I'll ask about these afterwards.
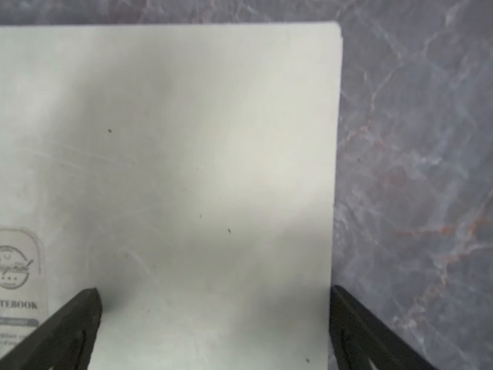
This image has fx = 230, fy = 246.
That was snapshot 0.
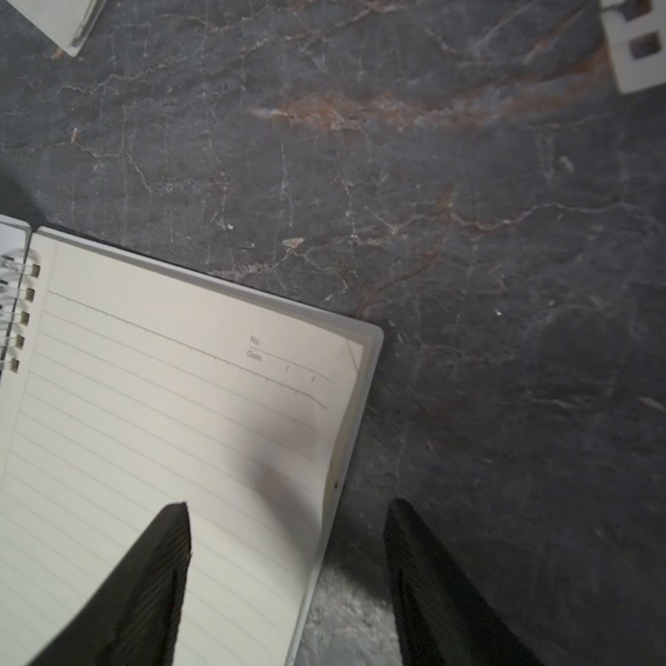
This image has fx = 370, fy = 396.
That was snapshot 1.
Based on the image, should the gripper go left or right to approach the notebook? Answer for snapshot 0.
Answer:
left
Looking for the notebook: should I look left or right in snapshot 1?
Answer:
left
